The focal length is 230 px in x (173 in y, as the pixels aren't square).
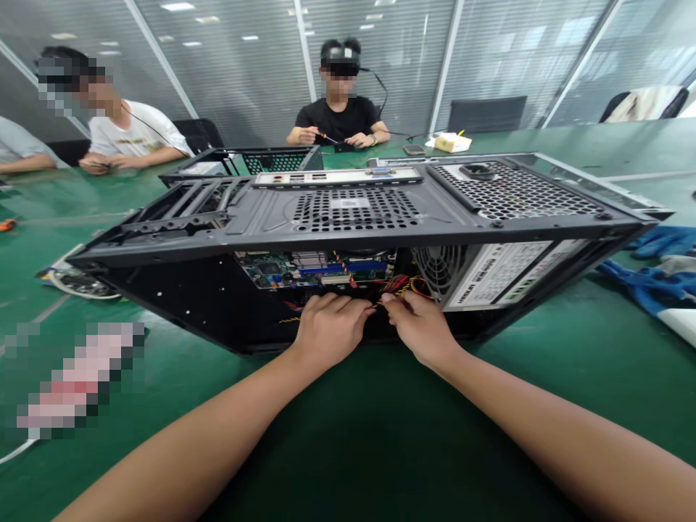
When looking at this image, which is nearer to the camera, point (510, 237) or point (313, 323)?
point (510, 237)

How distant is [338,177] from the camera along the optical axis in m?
0.226

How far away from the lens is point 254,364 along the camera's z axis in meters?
0.312

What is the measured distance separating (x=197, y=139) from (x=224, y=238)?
2.188 meters

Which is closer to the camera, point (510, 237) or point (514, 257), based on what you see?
point (510, 237)

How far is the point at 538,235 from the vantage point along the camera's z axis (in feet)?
0.459

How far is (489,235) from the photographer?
0.457ft

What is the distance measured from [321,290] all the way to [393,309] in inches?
6.39

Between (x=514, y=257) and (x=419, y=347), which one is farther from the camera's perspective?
(x=419, y=347)

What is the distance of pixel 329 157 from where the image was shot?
1.167 metres

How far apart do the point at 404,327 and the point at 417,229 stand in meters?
0.180

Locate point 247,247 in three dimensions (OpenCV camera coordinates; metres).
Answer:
(-0.060, -0.010, 0.135)

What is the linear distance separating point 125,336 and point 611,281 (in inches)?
33.14

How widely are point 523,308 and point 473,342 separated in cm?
12.4

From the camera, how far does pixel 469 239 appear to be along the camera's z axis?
14.0 cm

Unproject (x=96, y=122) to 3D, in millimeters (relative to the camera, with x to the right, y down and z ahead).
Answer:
(-1305, -948, 1177)

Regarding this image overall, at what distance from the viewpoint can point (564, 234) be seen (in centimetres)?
14.1

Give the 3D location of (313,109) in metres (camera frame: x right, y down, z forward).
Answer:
(-0.186, -1.079, 1.257)

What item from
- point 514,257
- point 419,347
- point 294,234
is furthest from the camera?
point 419,347

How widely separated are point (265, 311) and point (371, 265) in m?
0.207

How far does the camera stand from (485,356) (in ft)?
1.027

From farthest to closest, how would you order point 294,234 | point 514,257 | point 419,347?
point 419,347, point 514,257, point 294,234

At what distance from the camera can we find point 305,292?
0.415m
